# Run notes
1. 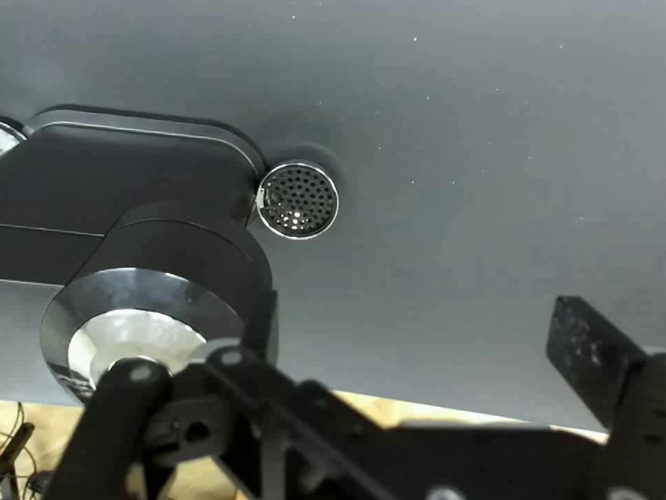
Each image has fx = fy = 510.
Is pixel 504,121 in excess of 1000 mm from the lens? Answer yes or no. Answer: no
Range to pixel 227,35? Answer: 492 mm
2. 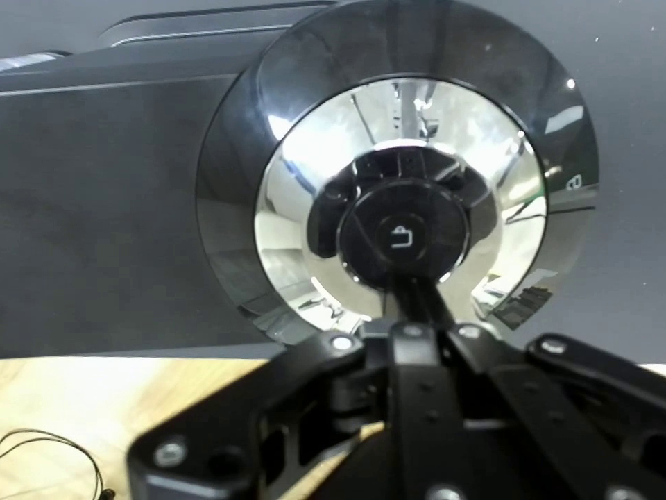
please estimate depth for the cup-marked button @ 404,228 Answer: 161 mm
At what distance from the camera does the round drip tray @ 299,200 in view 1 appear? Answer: 553 mm
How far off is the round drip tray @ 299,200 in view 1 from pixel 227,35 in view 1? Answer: 178 mm
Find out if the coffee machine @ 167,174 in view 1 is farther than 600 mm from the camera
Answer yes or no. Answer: no
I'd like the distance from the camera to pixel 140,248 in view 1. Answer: 312 mm
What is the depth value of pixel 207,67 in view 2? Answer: 163 mm
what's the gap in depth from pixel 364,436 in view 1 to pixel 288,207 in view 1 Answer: 471 mm
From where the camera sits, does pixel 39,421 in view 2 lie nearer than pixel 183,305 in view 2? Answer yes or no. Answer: no
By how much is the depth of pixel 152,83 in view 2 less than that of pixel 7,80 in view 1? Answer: 355 mm
